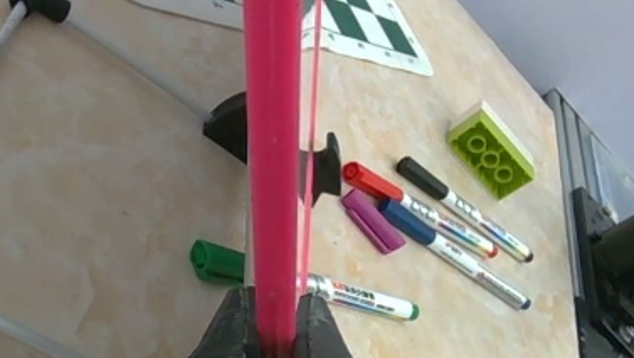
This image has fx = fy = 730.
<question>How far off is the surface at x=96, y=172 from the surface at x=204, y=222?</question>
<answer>52 millimetres.</answer>
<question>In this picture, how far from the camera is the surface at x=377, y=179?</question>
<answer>420 millimetres.</answer>
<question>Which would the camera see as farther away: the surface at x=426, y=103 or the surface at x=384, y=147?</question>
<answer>The surface at x=426, y=103.</answer>
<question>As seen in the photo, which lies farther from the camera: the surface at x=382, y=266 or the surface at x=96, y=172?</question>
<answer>The surface at x=382, y=266.</answer>
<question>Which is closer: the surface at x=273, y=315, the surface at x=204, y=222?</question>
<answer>The surface at x=273, y=315.</answer>
